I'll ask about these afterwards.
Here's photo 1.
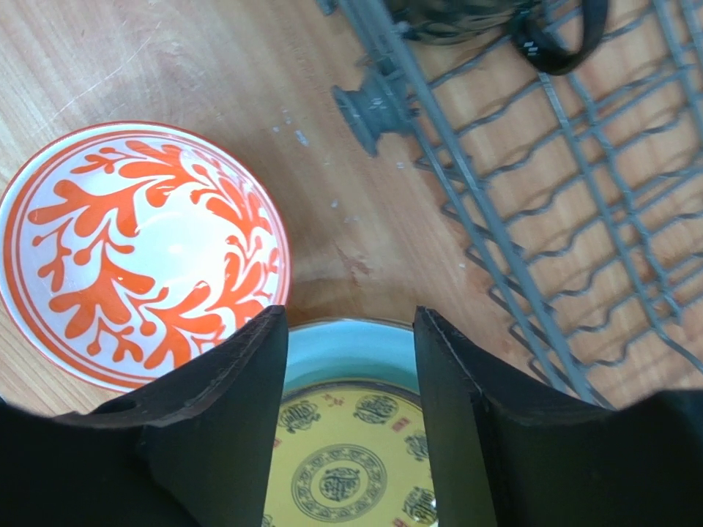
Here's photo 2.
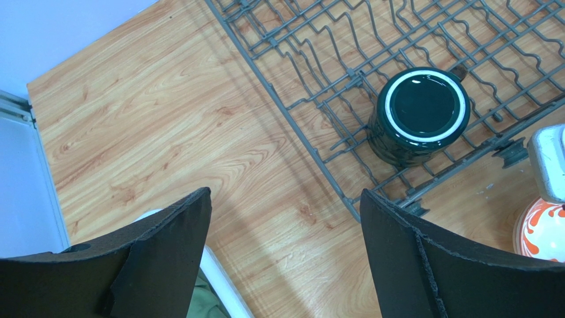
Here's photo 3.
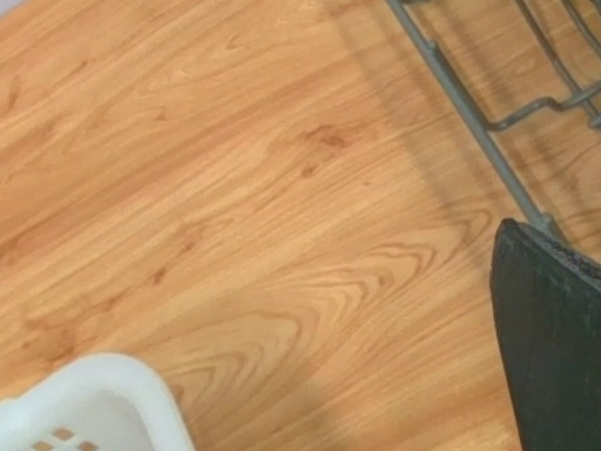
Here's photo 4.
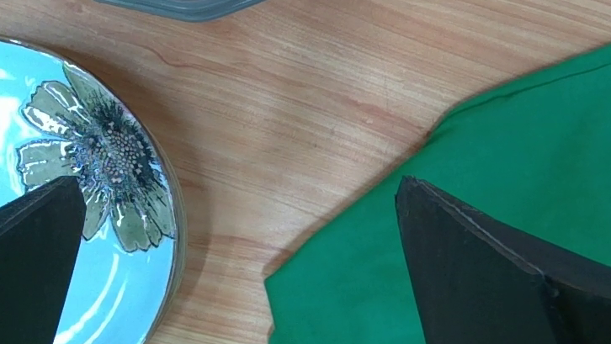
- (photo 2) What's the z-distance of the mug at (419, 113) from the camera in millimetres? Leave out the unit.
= 263
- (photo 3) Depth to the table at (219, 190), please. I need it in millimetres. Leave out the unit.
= 477
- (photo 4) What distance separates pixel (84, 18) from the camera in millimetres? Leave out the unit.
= 279
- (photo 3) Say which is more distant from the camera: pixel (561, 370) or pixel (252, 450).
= pixel (252, 450)
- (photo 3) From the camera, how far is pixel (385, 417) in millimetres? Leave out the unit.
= 390
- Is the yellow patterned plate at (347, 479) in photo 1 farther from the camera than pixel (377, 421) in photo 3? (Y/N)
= N
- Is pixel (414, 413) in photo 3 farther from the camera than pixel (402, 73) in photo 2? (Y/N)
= Y
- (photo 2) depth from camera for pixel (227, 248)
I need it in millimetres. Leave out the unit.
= 364
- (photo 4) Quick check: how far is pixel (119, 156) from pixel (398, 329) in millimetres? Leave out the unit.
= 170
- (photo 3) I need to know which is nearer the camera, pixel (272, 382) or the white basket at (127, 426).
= white basket at (127, 426)
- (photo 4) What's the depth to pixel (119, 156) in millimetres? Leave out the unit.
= 268
